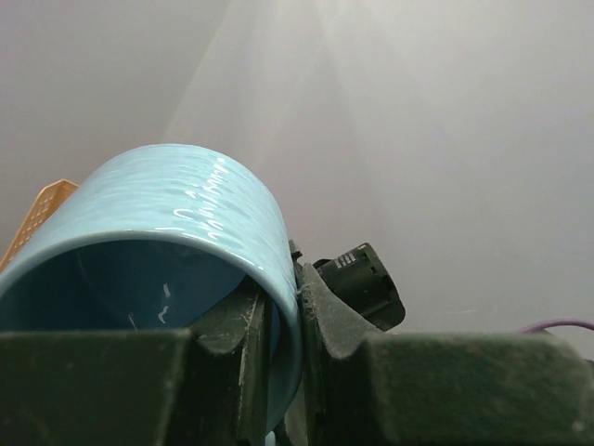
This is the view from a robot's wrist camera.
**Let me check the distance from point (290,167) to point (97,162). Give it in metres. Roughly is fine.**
0.38

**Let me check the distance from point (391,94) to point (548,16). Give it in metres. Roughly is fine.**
0.26

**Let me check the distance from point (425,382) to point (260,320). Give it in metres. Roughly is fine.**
0.06

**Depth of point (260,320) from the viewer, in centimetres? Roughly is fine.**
9

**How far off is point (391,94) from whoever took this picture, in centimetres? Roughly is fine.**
66

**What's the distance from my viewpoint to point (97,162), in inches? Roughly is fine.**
28

